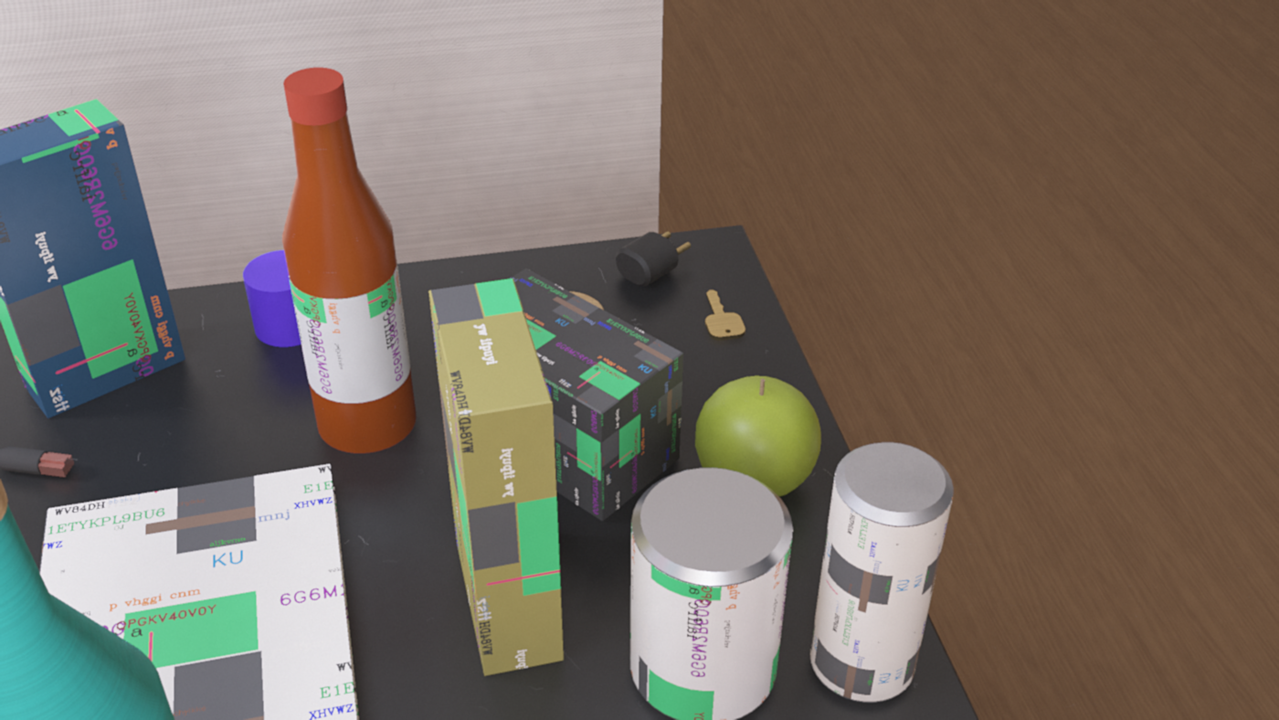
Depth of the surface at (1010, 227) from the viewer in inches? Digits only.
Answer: 98.2
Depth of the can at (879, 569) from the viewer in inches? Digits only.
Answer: 24.3
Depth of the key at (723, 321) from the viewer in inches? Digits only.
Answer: 36.0
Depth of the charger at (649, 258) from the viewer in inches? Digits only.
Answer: 36.8
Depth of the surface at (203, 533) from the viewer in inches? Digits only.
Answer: 29.2
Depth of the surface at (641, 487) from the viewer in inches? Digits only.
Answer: 31.3
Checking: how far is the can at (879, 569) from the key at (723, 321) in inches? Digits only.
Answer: 12.8
